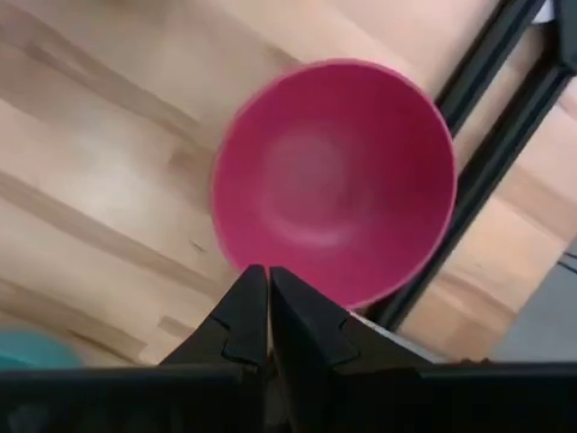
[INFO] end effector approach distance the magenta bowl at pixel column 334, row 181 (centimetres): 19.1
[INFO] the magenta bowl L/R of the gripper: right
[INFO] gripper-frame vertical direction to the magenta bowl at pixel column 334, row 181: down
